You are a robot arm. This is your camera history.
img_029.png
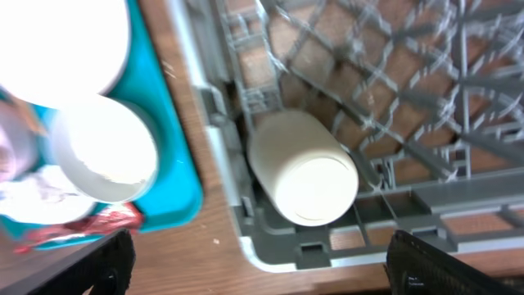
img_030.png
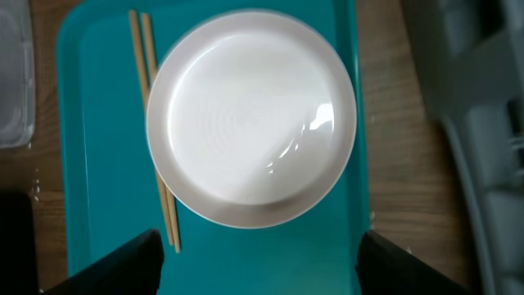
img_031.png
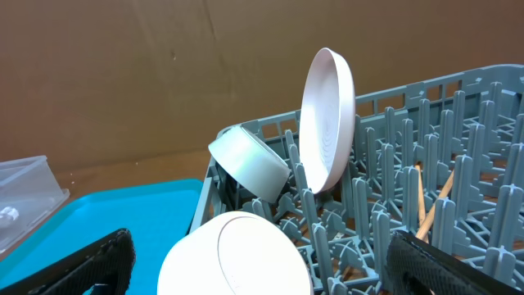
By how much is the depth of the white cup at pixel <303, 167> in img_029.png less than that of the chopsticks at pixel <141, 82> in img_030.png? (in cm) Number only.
11.5
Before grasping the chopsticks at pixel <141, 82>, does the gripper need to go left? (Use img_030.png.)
Yes.
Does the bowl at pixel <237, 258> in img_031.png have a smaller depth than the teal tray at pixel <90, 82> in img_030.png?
Yes.
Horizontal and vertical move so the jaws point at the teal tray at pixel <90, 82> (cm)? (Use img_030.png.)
18.8 to the left / 1.5 up
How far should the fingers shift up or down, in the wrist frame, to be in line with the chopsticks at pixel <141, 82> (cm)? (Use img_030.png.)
1.7 up
